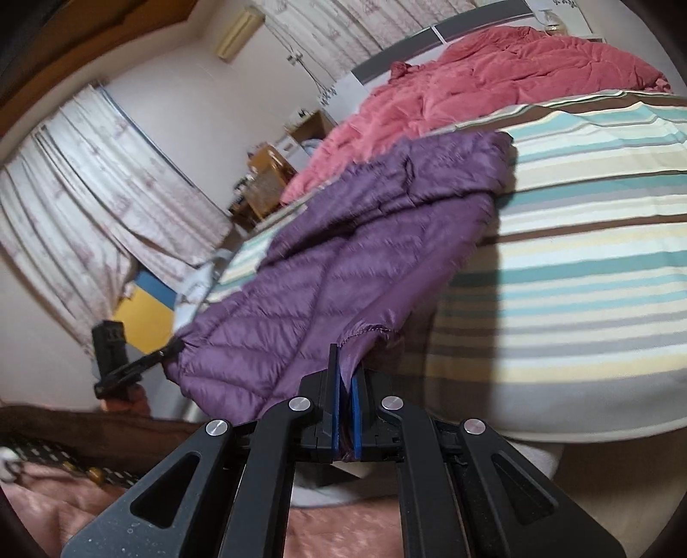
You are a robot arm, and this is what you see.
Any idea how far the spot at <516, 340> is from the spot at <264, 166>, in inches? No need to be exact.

About 102 in

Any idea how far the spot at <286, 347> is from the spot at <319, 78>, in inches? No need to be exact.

About 116 in

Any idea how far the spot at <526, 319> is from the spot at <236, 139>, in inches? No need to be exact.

About 115 in

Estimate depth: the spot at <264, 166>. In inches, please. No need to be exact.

About 90 in

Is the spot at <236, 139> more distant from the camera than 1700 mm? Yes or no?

Yes

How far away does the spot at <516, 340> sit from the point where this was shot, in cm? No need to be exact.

About 16 cm

